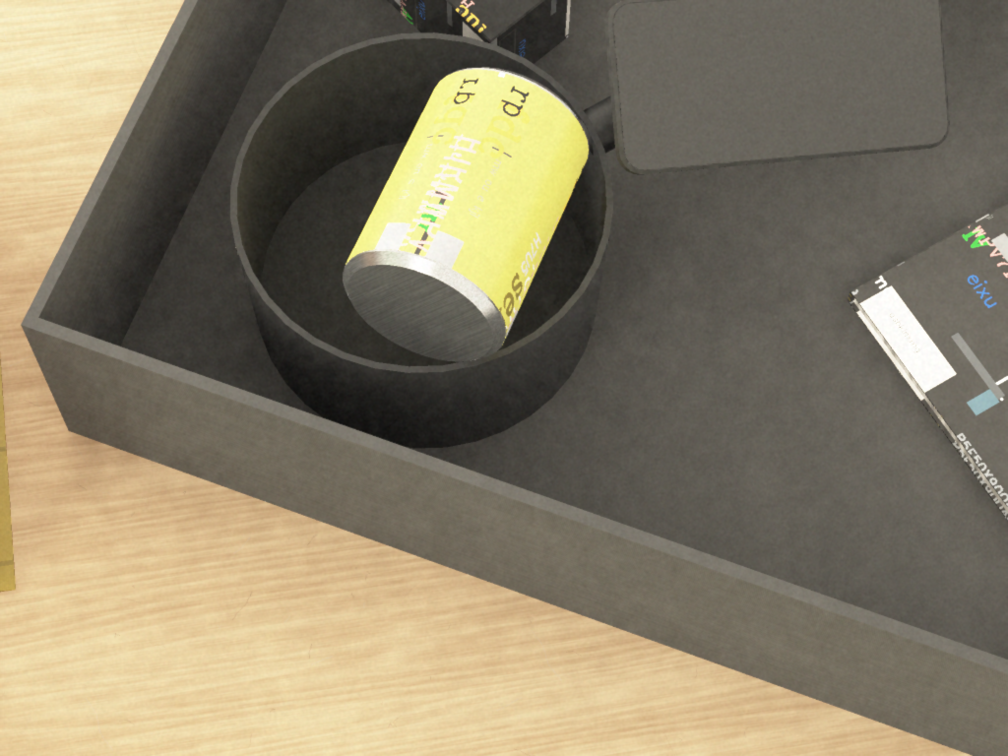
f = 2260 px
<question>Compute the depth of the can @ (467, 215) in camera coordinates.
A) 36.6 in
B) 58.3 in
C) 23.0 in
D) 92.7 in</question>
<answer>A) 36.6 in</answer>
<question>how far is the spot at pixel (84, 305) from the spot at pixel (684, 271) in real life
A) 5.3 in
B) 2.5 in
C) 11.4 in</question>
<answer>C) 11.4 in</answer>
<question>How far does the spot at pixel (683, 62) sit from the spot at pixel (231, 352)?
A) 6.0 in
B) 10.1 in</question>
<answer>B) 10.1 in</answer>
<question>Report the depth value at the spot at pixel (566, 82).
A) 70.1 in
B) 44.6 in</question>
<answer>B) 44.6 in</answer>
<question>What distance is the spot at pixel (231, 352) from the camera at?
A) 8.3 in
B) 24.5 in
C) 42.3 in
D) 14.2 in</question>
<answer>C) 42.3 in</answer>
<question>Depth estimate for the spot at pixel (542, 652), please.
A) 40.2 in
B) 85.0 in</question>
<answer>A) 40.2 in</answer>
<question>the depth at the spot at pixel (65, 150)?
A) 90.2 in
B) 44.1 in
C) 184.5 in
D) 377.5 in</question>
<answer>B) 44.1 in</answer>
